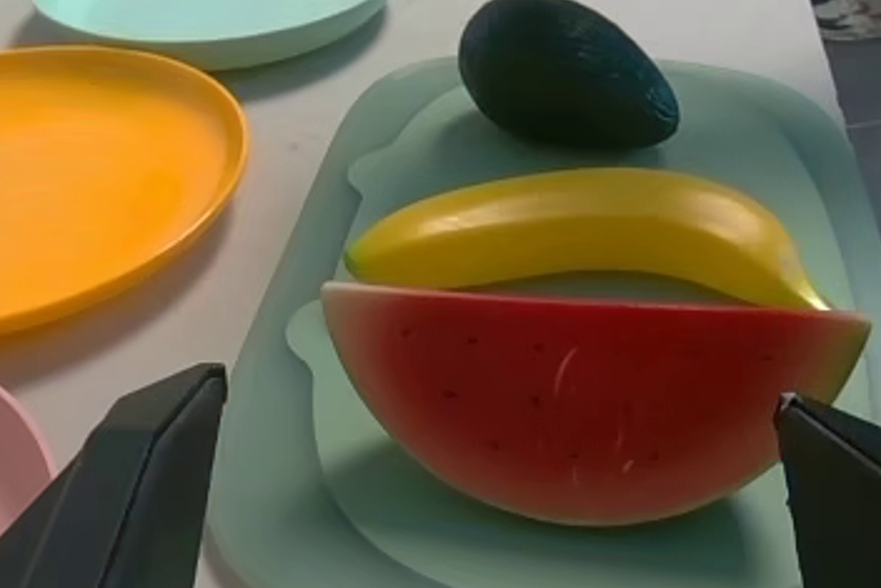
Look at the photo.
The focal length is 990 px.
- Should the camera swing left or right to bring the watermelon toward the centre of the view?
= right
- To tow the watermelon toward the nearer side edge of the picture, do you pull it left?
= no
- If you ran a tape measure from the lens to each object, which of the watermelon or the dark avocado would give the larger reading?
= the dark avocado
